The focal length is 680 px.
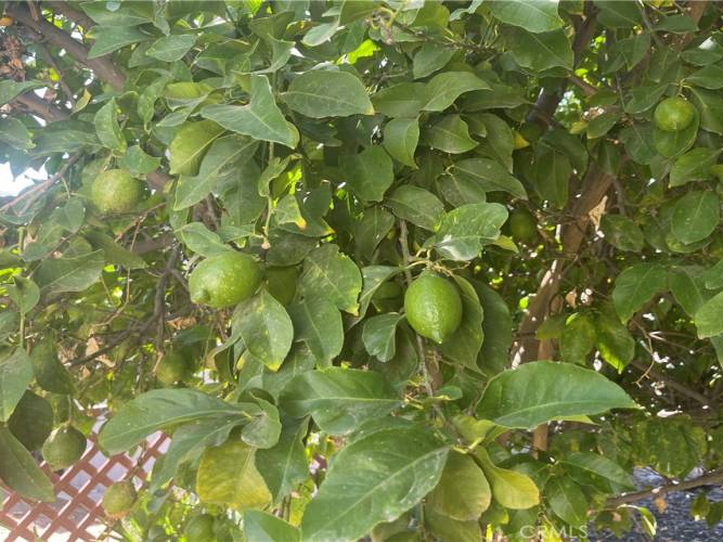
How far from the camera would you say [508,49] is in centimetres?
96

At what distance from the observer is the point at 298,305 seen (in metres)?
0.76

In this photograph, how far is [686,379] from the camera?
2.16 meters

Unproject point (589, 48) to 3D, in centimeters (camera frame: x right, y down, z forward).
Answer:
(65, -63, 194)

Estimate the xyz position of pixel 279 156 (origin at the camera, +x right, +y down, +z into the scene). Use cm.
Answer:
(-10, -14, 82)

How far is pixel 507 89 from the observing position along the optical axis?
97 centimetres

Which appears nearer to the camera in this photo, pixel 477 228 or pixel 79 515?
pixel 477 228

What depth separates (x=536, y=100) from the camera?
5.35ft

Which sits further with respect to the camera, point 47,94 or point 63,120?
point 47,94

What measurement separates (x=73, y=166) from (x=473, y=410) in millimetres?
768

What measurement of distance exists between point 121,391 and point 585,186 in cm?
124

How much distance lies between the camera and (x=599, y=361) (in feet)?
6.88

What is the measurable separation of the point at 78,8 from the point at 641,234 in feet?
3.65

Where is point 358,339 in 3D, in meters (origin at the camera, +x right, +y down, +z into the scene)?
(0.00, 0.08, 0.81)

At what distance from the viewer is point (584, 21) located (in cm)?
139

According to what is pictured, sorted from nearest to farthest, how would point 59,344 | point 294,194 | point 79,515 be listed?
point 294,194 < point 59,344 < point 79,515

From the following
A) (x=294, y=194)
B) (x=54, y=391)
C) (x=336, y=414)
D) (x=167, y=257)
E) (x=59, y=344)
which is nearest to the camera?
(x=336, y=414)

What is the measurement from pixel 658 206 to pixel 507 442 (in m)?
0.68

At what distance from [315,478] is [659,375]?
101 centimetres

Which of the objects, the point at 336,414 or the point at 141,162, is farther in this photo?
the point at 141,162

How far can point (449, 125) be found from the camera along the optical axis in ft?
2.98

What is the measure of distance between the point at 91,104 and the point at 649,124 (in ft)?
3.17

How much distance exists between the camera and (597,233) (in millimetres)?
1691
